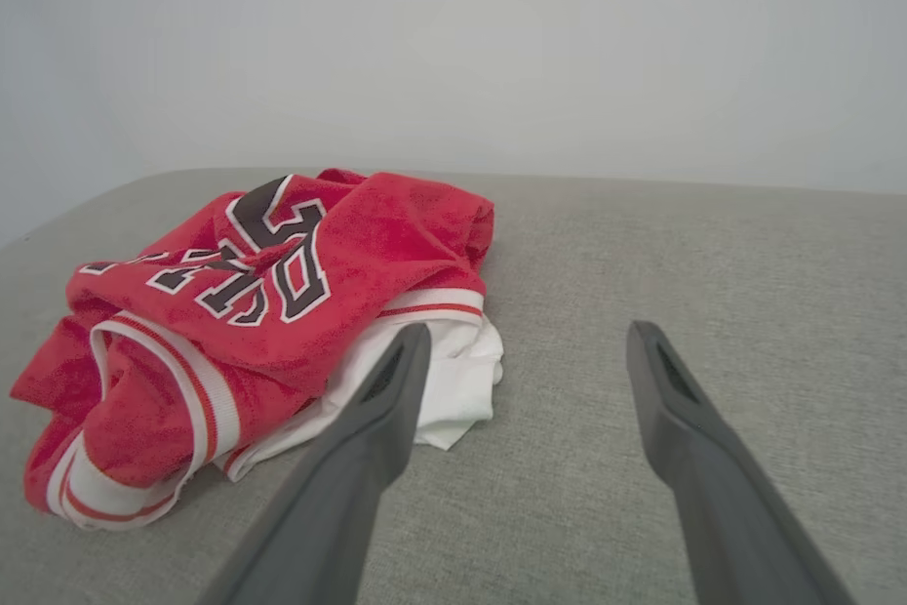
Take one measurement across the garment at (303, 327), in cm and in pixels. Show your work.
True size ≈ 21.1 cm
Endpoints: (19, 399), (483, 283)
Apparent size = √((483 - 19)² + (399 - 283)²) = 478 px
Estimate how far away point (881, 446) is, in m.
0.192
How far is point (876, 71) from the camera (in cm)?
45.9
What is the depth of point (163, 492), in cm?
19.2
